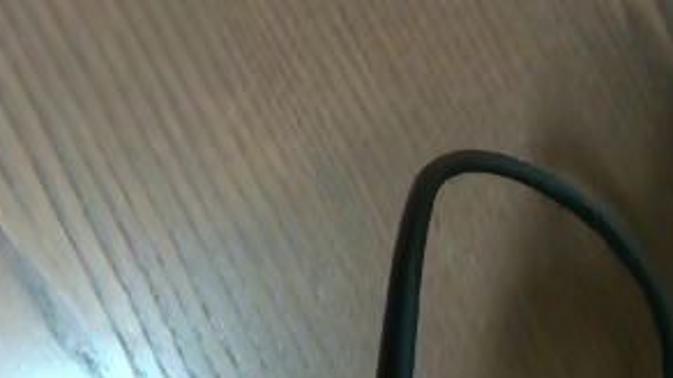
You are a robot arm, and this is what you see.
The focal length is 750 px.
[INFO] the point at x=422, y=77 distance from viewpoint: 22.3cm
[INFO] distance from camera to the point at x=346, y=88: 22.3cm
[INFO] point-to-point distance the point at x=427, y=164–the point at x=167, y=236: 7.8cm
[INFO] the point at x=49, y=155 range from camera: 22.3cm
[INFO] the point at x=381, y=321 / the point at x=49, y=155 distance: 10.7cm
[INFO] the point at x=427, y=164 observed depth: 22.0cm
